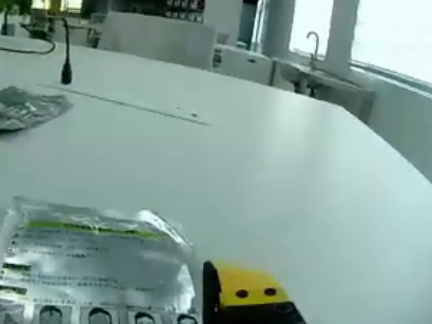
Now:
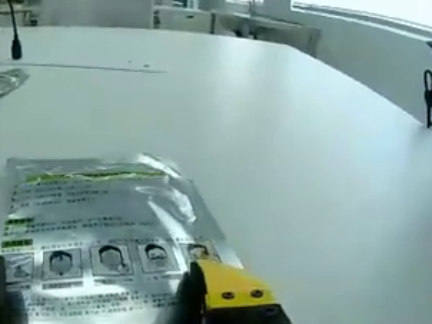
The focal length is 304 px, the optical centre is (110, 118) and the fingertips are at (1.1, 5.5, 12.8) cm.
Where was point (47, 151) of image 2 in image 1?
[60, 194]
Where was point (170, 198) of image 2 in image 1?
[169, 265]
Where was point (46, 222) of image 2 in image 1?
[42, 274]
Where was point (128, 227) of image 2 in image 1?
[121, 291]
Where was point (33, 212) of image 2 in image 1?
[31, 260]
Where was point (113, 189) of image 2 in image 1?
[114, 249]
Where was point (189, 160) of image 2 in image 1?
[205, 221]
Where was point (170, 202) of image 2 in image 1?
[168, 270]
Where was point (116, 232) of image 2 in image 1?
[109, 295]
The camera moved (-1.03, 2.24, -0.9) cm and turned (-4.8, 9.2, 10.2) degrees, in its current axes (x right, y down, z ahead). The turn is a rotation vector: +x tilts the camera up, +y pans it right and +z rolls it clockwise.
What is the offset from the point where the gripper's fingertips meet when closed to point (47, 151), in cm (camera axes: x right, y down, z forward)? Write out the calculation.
Same point in image 1: (60, 194)
Lens distortion: too large to triangulate
Depth by eye ≈ 22.0 cm
Right of the camera = (x − centre x) × depth ÷ focal length = (47 − 110) × 22.0 ÷ 304 = -4.6 cm
Down from the camera = (y − centre y) × depth ÷ focal length = (151 − 118) × 22.0 ÷ 304 = 2.4 cm
From the fingertips = (right, down, depth) − fingertips = (-4.6, 2.4, 22.0) − (1.1, 5.5, 12.8) = (-5.7, -3.1, 9.2) cm
Between the fingers? no
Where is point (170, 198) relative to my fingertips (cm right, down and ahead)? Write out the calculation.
Same point in image 1: (169, 265)
Lens distortion: too large to triangulate
Depth by eye ≈ 16.1 cm
Right of the camera ≈ 3.3 cm
Down from the camera ≈ 4.4 cm
From the fingertips = (right, down, depth) − fingertips = (3.3, 4.4, 16.1) − (1.1, 5.5, 12.8) = (2.2, -1.1, 3.3) cm
Between the fingers? no
